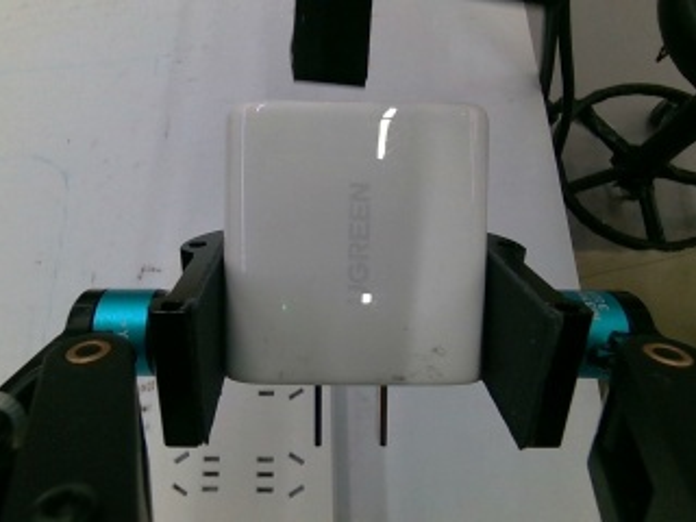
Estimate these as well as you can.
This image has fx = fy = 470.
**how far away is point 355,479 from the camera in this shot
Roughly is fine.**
0.23 meters.

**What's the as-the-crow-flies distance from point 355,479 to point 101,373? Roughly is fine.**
0.20 meters.

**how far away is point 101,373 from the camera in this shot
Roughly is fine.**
0.06 meters.

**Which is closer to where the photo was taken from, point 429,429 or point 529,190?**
Point 429,429.

